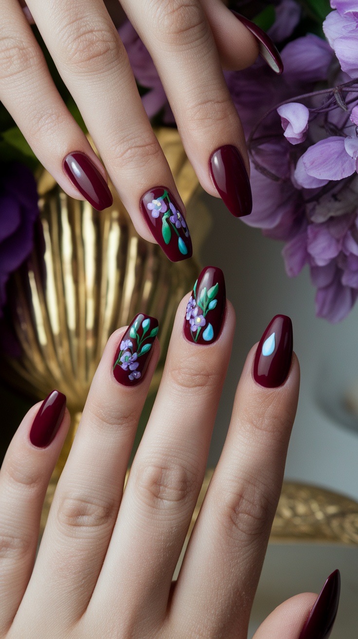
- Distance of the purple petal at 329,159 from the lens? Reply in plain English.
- Its depth is about 10.5 in.
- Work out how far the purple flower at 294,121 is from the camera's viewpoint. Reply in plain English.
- I'd estimate 10.3 in.
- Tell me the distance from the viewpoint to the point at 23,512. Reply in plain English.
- Depth: 12.0 in.
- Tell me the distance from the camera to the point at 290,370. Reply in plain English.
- I'd estimate 11.0 in.
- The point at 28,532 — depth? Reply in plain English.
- 12.1 in or so.
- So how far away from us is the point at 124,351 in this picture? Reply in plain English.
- It's roughly 11.3 in from the lens.
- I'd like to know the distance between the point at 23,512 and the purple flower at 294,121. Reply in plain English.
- Close to 6.3 in.
